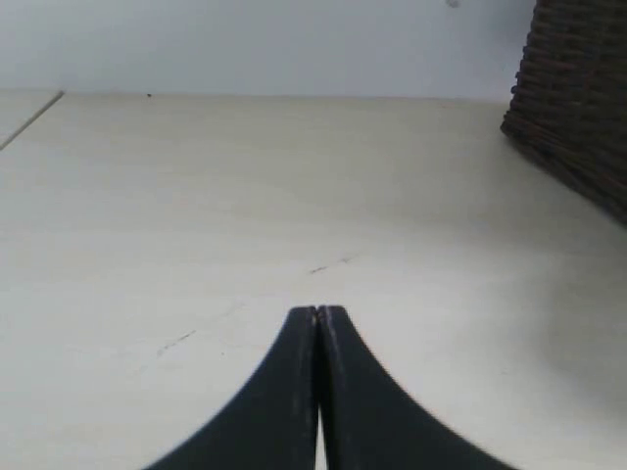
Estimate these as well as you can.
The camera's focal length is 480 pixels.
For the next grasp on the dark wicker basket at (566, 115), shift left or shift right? right
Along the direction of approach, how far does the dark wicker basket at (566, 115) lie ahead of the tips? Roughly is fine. 14 inches
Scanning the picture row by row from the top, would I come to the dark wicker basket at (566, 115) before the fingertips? yes
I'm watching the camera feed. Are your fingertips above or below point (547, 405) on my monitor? above
